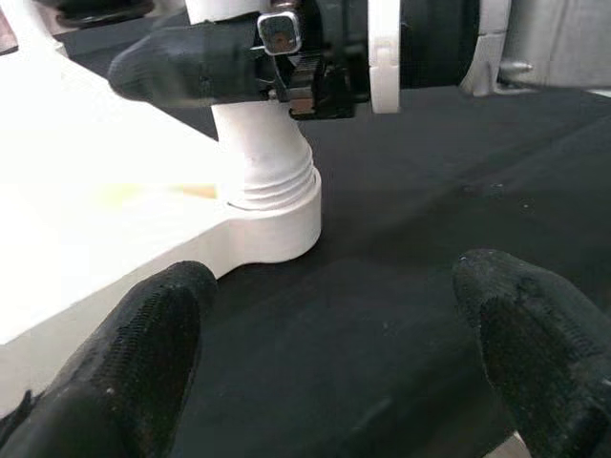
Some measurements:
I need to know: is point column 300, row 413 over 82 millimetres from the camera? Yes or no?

Yes.

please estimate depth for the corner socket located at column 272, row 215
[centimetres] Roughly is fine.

22 centimetres, roughly.

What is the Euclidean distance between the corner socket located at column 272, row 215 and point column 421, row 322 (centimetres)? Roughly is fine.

I get 10 centimetres.

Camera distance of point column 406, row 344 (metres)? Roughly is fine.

0.20 metres from the camera.

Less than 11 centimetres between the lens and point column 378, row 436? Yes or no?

No.

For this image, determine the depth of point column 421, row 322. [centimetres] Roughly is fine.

21 centimetres.

